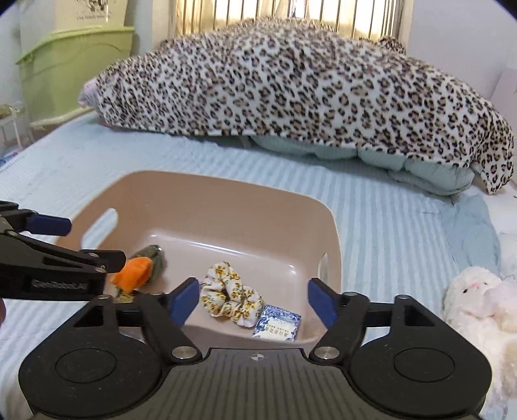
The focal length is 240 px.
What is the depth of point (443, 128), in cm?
42.2
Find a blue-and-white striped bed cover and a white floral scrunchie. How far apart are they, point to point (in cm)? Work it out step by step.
Blue-and-white striped bed cover: pixel (394, 241), depth: about 40.5 cm
White floral scrunchie: pixel (225, 296), depth: about 27.5 cm
Offset across the image: about 30.1 cm
Depth offset = 40.5 - 27.5 = 13.0 cm
Total distance = sqrt(offset across the image^2 + depth offset^2) = sqrt(30.1^2 + 13.0^2) = 32.8 cm
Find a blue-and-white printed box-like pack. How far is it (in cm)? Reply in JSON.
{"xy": [277, 324], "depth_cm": 26.1}
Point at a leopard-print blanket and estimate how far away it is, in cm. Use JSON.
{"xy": [293, 79], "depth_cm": 49.6}
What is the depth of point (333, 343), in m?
0.062
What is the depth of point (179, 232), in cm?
37.2
